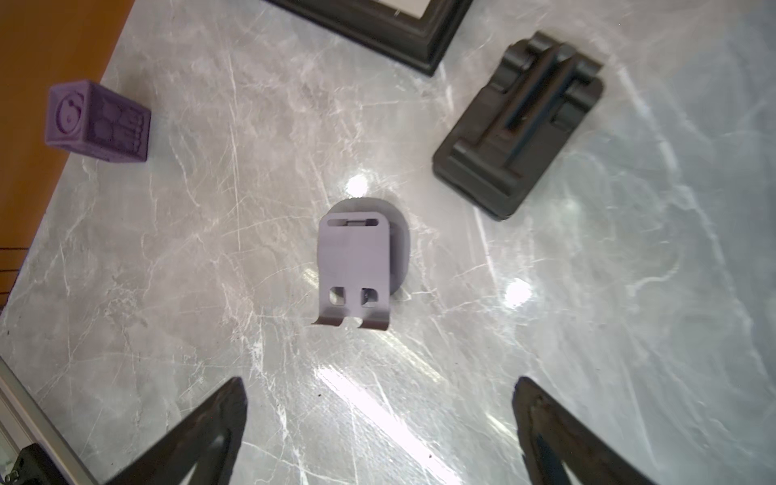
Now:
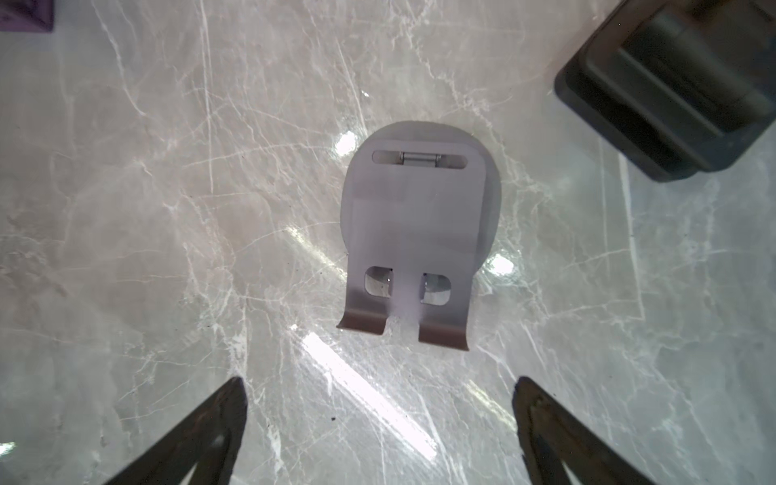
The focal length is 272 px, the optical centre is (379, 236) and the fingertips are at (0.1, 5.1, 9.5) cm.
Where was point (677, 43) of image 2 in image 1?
[466, 156]
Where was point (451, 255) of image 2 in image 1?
[376, 276]
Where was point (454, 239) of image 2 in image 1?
[377, 266]
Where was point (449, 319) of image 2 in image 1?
[379, 315]
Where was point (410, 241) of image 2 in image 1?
[352, 270]
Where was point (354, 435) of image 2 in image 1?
[334, 406]
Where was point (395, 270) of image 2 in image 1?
[346, 288]
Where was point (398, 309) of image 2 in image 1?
[350, 312]
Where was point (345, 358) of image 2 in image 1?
[325, 351]
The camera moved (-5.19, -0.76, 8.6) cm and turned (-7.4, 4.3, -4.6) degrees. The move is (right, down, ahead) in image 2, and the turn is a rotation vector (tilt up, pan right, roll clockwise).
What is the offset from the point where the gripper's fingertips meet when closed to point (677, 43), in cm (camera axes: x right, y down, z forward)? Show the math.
In image 1: (466, 156)
Lens distortion: small
Corrected for the turn = (466, 156) rotated by (7.4, -4.3, 4.6) degrees = (455, 125)
Shift in x = 455 − 677 = -222 px
Pixels from centre = 455 − 379 = 76 px
Depth = (focal length × move right − pixels from centre × move ahead) / shift = (272 × (-5.19) − 76 × 8.6) / (-222) = (-1411.68 − 653.6) / (-222) = -2065.28 / (-222) = 9.3 cm
Right of the camera ≈ 10.2 cm
Down from the camera ≈ -6.1 cm
From the fingertips = (right, down, depth) − fingertips = (10.2, -6.1, 9.3) − (0.1, 5.1, 9.5) = (10.1, -11.2, -0.2) cm
Between the fingers? no
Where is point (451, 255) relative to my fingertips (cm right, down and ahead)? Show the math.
In image 1: (376, 276)
Lens distortion: small
Corrected for the turn = (376, 276) rotated by (7.4, -4.3, 4.6) degrees = (354, 240)
Shift in x = 354 − 451 = -97 px
Pixels from centre = 354 − 379 = -25 px
Depth = (focal length × move right − pixels from centre × move ahead) / shift = (272 × (-5.19) − (-25) × 8.6) / (-97) = (-1411.68 − (-215)) / (-97) = -1196.68 / (-97) = 12.3 cm
Right of the camera = (x − centre x) × depth / focal length = (451 − 379) × 12.3 / 272 = 3.3 cm
Down from the camera = (y − centre y) × depth / focal length = (255 − 236) × 12.3 / 272 = 0.9 cm
From the fingertips = (right, down, depth) − fingertips = (3.3, 0.9, 12.3) − (0.1, 5.1, 9.5) = (3.2, -4.2, 2.8) cm
Between the fingers? no
